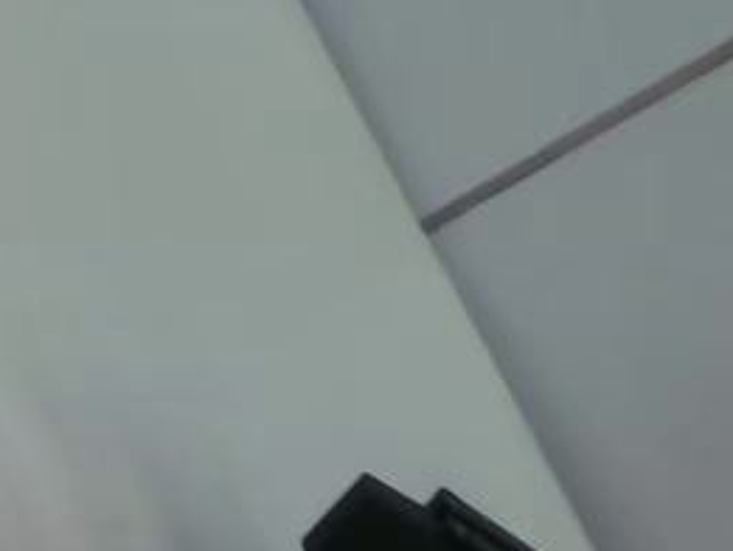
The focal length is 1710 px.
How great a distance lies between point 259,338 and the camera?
0.514m

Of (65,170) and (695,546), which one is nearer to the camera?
(65,170)

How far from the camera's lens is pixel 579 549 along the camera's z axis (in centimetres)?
66.5

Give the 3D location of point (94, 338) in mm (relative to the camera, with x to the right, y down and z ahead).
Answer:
(-69, 16, 430)

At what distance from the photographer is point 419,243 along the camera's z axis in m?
0.690

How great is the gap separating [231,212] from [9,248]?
0.136 meters

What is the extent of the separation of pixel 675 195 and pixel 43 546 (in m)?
0.366

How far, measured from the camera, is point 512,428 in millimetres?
671

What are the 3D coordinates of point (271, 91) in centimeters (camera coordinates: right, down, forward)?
(-3.5, -6.8, 63.1)

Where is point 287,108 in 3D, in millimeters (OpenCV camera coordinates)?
(-29, -63, 637)

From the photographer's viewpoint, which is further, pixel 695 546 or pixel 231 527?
pixel 695 546

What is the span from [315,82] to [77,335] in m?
0.278

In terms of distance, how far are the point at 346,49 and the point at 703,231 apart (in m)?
0.164

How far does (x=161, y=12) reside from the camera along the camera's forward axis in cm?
57.8

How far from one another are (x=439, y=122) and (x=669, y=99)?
0.305 ft

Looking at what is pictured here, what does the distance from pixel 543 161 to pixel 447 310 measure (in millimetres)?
71

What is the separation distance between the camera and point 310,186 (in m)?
0.615

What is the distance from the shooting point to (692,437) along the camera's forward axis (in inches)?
26.56

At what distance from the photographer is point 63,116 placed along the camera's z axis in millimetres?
478

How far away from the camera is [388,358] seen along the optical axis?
596mm
